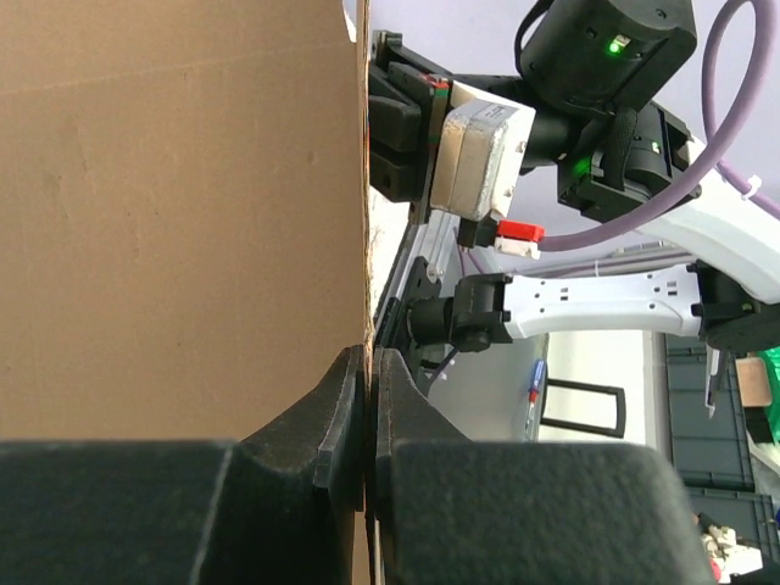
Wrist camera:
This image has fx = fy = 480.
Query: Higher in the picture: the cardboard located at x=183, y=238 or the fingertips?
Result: The cardboard located at x=183, y=238
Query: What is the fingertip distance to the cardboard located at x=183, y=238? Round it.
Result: Roughly 0.09 m
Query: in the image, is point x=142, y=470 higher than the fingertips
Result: No
